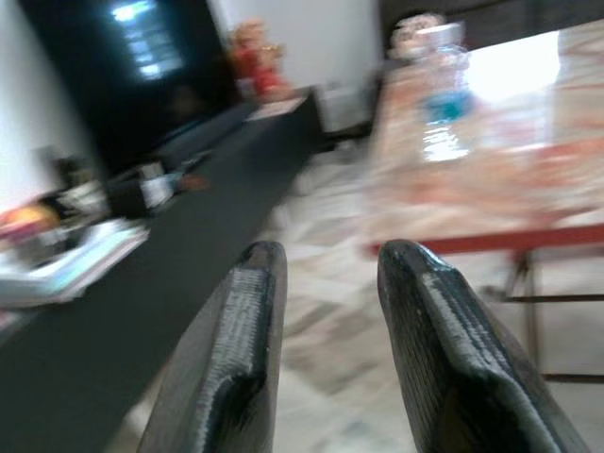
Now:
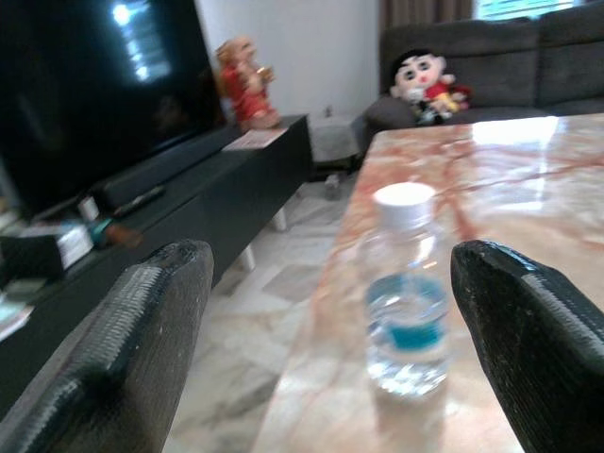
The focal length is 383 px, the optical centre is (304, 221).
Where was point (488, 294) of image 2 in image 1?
on the gripper
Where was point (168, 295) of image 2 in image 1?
on the gripper
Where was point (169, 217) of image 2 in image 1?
[222, 170]
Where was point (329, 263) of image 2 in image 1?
[384, 133]
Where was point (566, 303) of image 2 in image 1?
on the gripper
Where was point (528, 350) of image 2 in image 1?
on the gripper
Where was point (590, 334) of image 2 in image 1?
on the gripper
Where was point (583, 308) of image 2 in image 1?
on the gripper
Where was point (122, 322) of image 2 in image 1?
on the gripper
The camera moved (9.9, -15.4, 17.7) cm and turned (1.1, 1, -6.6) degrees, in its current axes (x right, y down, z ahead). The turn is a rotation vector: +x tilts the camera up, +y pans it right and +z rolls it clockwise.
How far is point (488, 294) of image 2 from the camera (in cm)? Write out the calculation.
Match in image 1: it moves with the camera, so can't triangulate
Depth by eye ≈ 8.2 cm
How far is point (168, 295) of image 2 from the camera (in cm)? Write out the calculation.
Match in image 1: it moves with the camera, so can't triangulate
Depth by eye ≈ 7.0 cm
